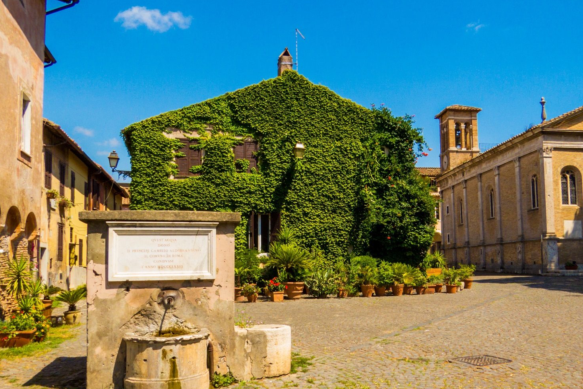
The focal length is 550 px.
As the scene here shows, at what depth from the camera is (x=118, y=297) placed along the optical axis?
20.9ft

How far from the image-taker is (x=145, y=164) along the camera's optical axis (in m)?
21.3

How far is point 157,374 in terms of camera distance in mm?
5955

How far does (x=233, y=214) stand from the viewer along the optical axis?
21.9 ft

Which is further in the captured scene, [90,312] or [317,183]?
[317,183]

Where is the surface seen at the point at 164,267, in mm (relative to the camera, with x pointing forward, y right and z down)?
(6469, -1472, 849)

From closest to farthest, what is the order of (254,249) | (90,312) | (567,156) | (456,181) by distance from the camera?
(90,312)
(254,249)
(567,156)
(456,181)

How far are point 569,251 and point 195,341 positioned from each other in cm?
2878

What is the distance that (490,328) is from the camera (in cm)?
1062

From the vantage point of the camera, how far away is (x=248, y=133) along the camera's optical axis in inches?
861

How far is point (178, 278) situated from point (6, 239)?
6.65 metres

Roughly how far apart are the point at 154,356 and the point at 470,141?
149 ft

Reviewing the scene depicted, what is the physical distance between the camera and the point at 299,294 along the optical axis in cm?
1779

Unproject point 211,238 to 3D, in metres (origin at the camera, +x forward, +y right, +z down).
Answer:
(6.63, -0.96, 0.53)

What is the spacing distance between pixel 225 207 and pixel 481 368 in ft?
49.6

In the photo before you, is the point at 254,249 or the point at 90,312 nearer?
the point at 90,312

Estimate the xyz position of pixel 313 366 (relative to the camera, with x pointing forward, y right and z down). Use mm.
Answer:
(7477, 302, 2357)

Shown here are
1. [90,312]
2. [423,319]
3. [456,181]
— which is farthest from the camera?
[456,181]

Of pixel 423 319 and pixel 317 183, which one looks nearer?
pixel 423 319

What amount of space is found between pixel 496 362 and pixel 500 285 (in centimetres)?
1612

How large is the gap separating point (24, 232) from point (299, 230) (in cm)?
1083

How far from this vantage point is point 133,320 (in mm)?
6377

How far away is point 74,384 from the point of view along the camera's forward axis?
22.3 ft
